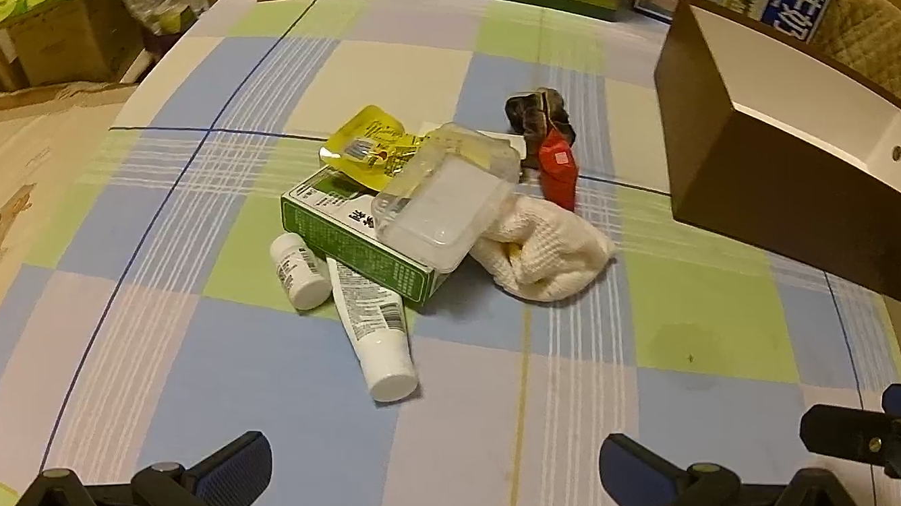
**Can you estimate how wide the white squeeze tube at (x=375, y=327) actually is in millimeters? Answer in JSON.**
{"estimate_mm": 37}

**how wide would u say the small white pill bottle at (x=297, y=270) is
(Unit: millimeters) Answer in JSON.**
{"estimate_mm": 26}

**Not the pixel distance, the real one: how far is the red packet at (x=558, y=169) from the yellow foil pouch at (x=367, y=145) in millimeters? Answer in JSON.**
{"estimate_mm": 138}

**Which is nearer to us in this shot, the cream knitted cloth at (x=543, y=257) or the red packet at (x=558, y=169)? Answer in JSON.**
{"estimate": "cream knitted cloth"}

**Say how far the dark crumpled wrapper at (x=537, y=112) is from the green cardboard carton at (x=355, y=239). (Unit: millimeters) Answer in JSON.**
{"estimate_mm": 183}

